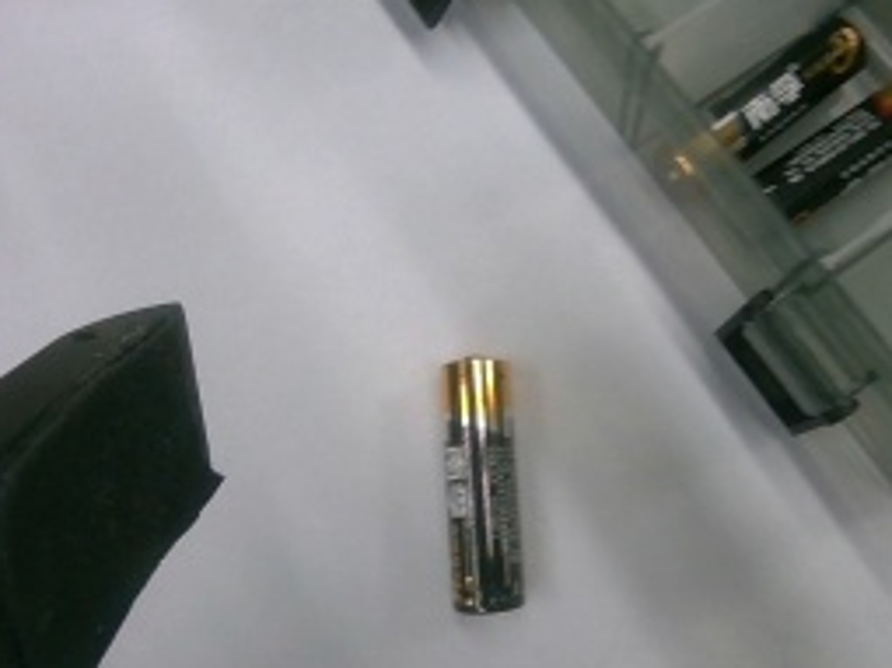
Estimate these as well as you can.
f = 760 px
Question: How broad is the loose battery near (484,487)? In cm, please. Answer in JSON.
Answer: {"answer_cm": 1.3}

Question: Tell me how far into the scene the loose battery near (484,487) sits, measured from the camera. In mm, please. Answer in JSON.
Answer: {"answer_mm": 146}

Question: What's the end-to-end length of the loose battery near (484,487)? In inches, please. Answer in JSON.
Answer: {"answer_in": 1.9}

